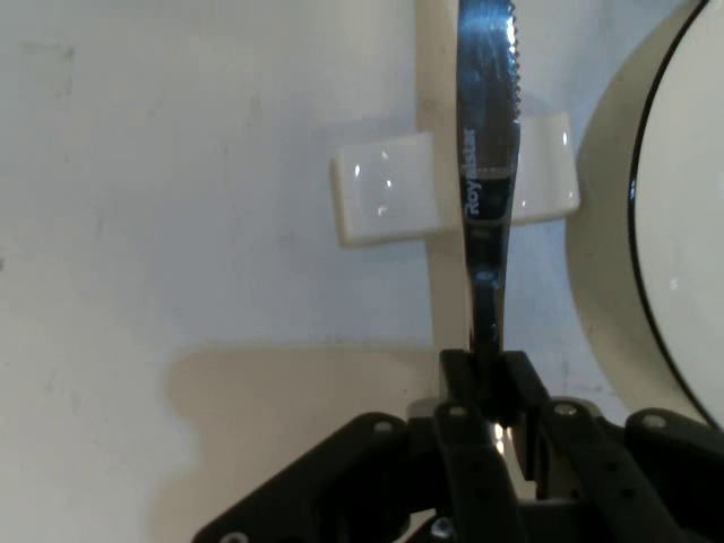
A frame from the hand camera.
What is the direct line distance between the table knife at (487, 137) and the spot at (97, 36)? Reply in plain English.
About 159 millimetres apart.
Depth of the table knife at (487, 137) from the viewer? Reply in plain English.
The depth is 157 millimetres.
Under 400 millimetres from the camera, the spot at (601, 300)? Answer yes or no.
Yes
